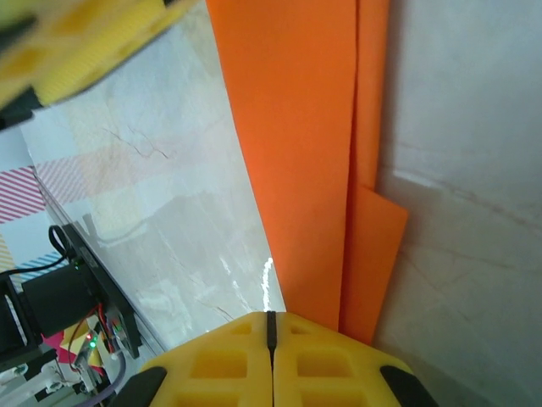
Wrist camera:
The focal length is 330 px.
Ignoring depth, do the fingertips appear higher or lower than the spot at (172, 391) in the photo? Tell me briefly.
In the photo, the fingertips appear higher than the spot at (172, 391).

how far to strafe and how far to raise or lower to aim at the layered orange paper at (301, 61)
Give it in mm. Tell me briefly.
Translate 5 millimetres to the right and 69 millimetres up.

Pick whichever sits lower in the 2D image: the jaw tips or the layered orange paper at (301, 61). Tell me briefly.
The jaw tips are lower in the 2D image.

